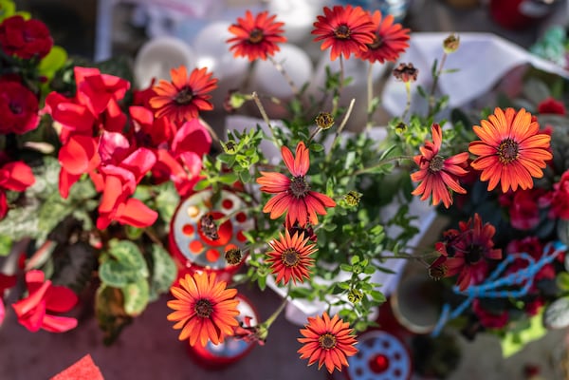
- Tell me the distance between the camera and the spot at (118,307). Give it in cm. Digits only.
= 75.9
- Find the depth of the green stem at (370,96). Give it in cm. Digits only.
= 67.2
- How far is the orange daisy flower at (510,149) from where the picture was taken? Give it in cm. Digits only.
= 57.7
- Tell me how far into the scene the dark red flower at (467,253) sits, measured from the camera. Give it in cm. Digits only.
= 61.7
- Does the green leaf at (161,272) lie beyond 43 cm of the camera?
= Yes.
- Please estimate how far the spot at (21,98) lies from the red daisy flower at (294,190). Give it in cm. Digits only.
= 27.4
